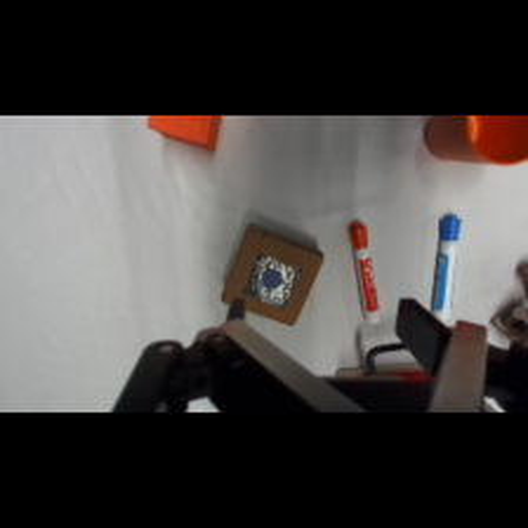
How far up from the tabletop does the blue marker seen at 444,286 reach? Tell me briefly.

It's 1.8 centimetres tall.

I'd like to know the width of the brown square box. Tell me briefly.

My estimate is 8.5 centimetres.

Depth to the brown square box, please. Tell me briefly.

Estimated at 29.7 centimetres.

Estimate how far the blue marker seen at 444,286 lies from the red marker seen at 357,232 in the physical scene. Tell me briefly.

12.4 centimetres or so.

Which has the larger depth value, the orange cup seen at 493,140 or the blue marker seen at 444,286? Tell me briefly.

The more distant is the blue marker.

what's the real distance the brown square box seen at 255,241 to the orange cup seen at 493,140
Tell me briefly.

About 26.0 centimetres.

